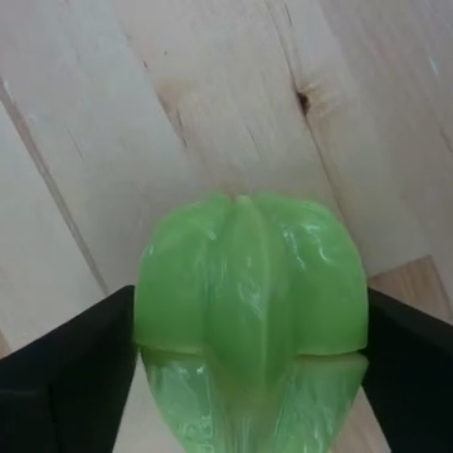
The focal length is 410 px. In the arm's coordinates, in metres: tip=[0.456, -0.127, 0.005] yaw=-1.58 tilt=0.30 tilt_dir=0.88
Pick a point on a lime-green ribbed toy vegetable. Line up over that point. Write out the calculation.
Lime-green ribbed toy vegetable: pixel (251, 296)
Going straight down, the gripper lands at: (238, 301)
Gap right in the picture ≈ 0.006 m
Gap up in the picture ≈ 0.010 m
Picture right, in the arm's axes = (cos(yaw), sin(yaw)) = (cos(-1.58), sin(-1.58)) = (-0.009, -1.000)
Picture up, in the arm's axes = (-sin(yaw), cos(yaw)) = (1.000, -0.009)
Move = gap right · picture right + gap up · picture up = 0.006 · (-0.009, -1.000) + 0.010 · (1.000, -0.009) = (0.010, -0.006) m
New position = tip + move = (0.456, -0.127) + (0.010, -0.006) = (0.466, -0.133) m
Length of the move = √(0.010² + (-0.006)²) = 0.012 m
Lined up before the move (within 0.02 m)? 0.012 < 0.02, so yes
